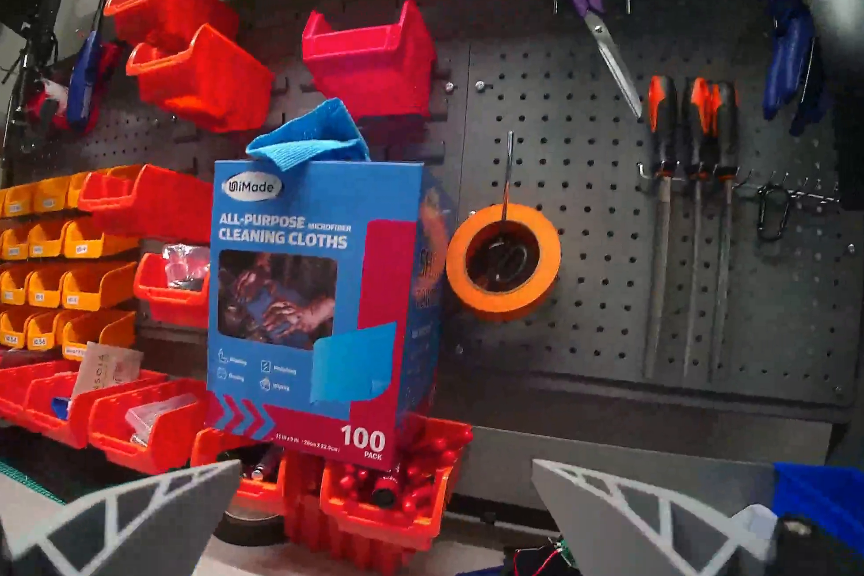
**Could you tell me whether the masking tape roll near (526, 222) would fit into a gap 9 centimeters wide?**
no

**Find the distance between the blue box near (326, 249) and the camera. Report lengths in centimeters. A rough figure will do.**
33 centimeters

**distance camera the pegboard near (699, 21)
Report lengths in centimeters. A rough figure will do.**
38 centimeters

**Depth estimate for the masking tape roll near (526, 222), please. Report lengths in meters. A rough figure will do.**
0.42 meters

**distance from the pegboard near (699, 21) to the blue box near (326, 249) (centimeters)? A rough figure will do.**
49 centimeters

